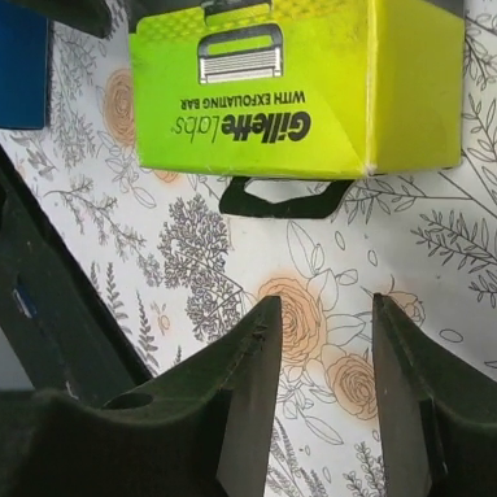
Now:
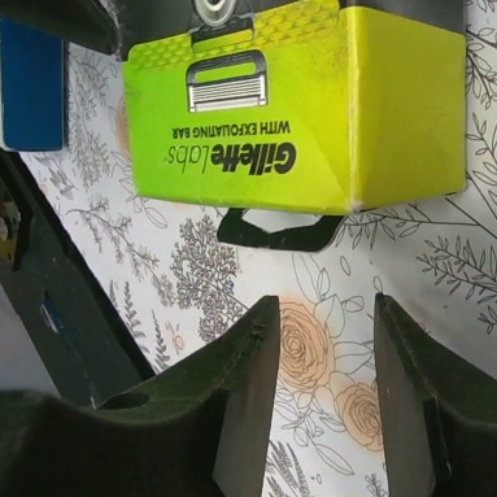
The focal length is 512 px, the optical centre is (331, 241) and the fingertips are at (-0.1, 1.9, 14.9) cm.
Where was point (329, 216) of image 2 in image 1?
[340, 181]
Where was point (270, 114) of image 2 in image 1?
[285, 85]
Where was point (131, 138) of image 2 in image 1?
[136, 109]
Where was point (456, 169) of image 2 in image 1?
[453, 145]
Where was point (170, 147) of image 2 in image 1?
[178, 118]
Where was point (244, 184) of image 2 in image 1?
[256, 152]
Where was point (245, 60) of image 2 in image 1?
[261, 33]
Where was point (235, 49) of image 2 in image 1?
[251, 23]
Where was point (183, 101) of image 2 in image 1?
[194, 73]
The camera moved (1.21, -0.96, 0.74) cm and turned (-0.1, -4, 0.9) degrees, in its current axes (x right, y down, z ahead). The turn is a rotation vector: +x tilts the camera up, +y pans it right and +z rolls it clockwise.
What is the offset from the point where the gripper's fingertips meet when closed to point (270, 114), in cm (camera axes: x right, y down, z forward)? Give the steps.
Same point in image 1: (285, 85)
Lens distortion: small
Without the rotation = (285, 85) rotated by (0.1, 4, -0.9) degrees = (318, 85)
Parallax in x = 318 - 270 = 48 px
Pixels from centre = 318 - 331 = -13 px
Depth = (focal length · move right - pixels from centre · move ahead) / parallax = (512 · 1.21 - (-13) · 0.74) / 48 = (619.52 - (-9.62)) / 48 = 629.14 / 48 = 13.1 cm
Right of the camera = (x - centre x) · depth / focal length = (270 - 331) · 13.1 / 512 = -1.6 cm
Down from the camera = (y - centre y) · depth / focal length = (114 - 241) · 13.1 / 512 = -3.2 cm
Offset = (right, down, depth) - fingertips = (-1.6, -3.2, 13.1) - (-0.1, 1.9, 14.9) = (-1.5, -5.1, -1.8) cm
Between the fingers? no
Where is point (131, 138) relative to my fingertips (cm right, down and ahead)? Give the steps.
Same point in image 1: (136, 109)
Lens distortion: small
Without the rotation = (136, 109) rotated by (0.1, 4, -0.9) degrees = (174, 114)
Parallax in x = 174 - 131 = 43 px
Pixels from centre = 174 - 331 = -157 px
Depth = (focal length · move right - pixels from centre · move ahead) / parallax = (512 · 1.21 - (-157) · 0.74) / 43 = (619.52 - (-116.18)) / 43 = 735.7 / 43 = 17.1 cm
Right of the camera = (x - centre x) · depth / focal length = (131 - 331) · 17.1 / 512 = -6.7 cm
Down from the camera = (y - centre y) · depth / focal length = (138 - 241) · 17.1 / 512 = -3.4 cm
Offset = (right, down, depth) - fingertips = (-6.7, -3.4, 17.1) - (-0.1, 1.9, 14.9) = (-6.6, -5.3, 2.2) cm
Between the fingers? no
